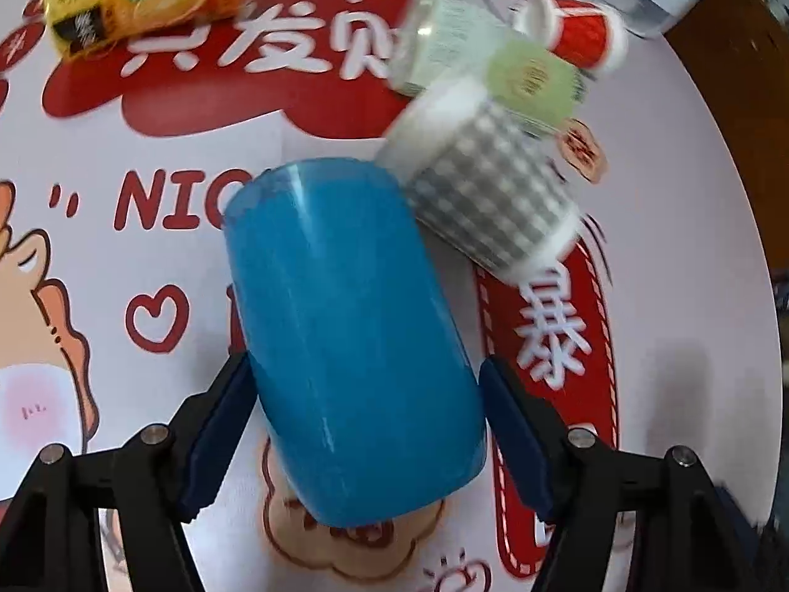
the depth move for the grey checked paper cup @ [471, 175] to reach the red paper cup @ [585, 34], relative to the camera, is farther
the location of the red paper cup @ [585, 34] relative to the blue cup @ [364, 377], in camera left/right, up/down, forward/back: 17.7 centimetres right, 21.1 centimetres up and 13.5 centimetres forward
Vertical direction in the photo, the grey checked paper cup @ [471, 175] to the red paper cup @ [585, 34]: up.
